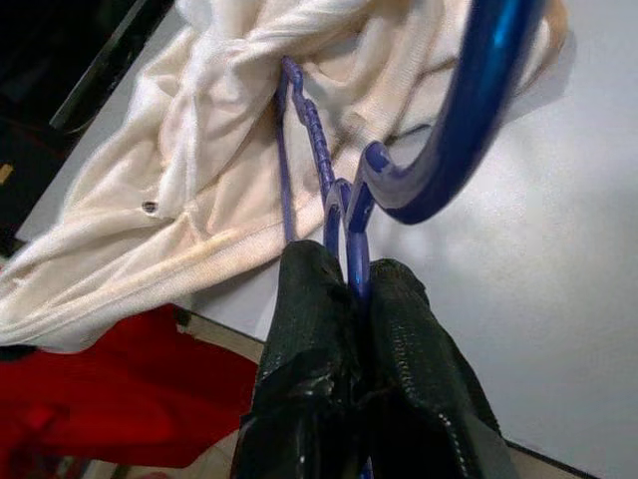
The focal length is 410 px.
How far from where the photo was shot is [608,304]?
0.372ft

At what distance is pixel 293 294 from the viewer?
72mm

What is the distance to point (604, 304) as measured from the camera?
4.49 inches

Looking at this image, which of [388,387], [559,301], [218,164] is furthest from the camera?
[218,164]

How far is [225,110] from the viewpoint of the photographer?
0.706 ft

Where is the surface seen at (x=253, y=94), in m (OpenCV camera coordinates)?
(-0.033, -0.073, 0.206)

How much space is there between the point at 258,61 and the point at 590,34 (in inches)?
5.48

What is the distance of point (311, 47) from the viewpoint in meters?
0.193

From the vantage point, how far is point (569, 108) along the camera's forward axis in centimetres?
14.9

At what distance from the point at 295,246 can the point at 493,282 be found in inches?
3.15

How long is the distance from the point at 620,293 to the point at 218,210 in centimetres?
17.7

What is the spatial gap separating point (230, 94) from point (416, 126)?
94mm

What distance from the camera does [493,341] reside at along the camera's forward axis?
0.126 meters

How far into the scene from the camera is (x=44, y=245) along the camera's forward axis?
0.773 ft

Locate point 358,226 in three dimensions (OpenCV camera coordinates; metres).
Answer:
(0.009, -0.002, 0.089)

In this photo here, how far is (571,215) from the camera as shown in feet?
0.431

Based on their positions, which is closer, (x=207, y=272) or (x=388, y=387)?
(x=388, y=387)

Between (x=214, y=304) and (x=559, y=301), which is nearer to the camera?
(x=559, y=301)

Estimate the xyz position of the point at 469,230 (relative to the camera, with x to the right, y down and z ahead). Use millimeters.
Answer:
(56, -3, 150)

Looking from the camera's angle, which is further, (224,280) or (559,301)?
(224,280)

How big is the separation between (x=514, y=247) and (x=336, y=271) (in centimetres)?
8.5

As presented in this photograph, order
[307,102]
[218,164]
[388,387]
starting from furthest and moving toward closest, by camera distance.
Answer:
[218,164]
[307,102]
[388,387]

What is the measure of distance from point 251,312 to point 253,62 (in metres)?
0.119
